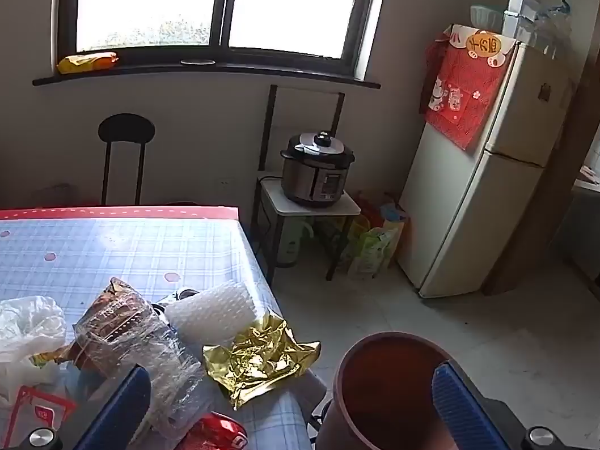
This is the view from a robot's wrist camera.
Question: Which way, left or right, should you tell someone standing behind the camera and facing the same way to turn so the fridge @ (465, 203) is straight ahead? Answer in JSON.
Answer: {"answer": "right"}

Question: If every pixel's x were replaced by width minus x, which side would the fridge @ (465, 203) land on, right or left? Answer in JSON.
Answer: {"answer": "left"}

